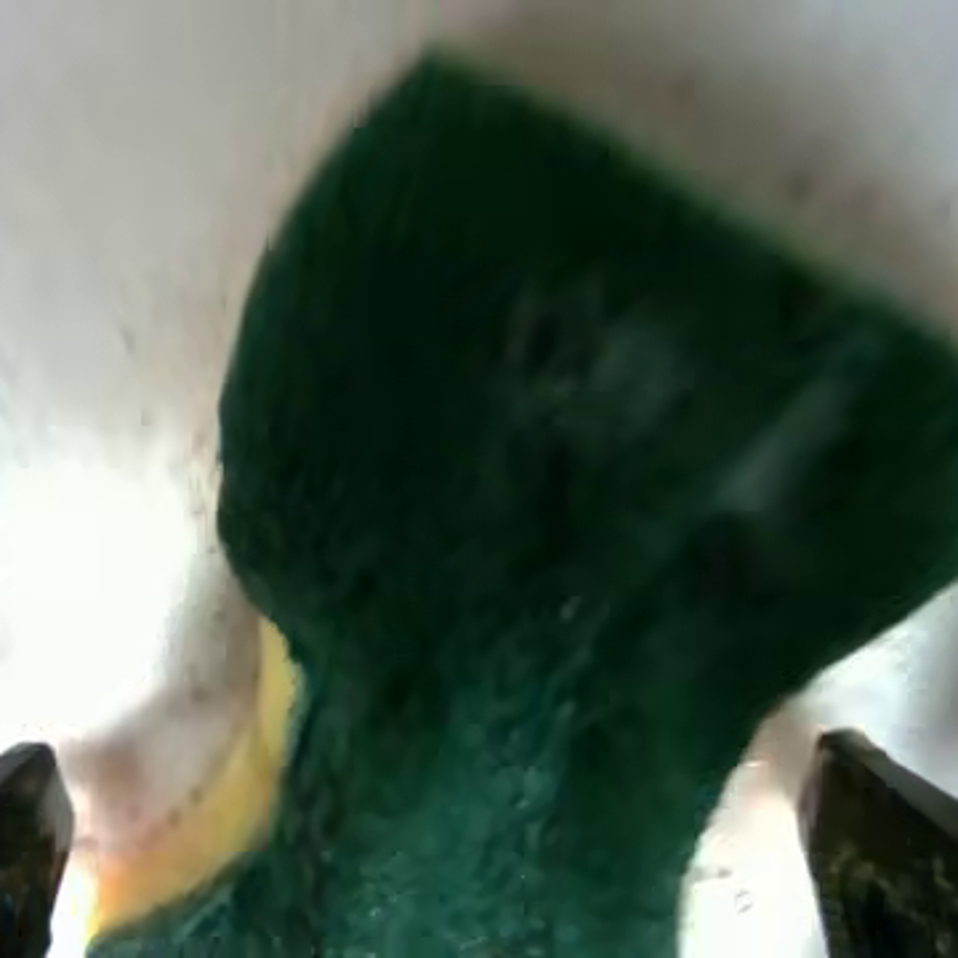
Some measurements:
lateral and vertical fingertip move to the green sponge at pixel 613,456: 0.017 m right and 0.039 m up.
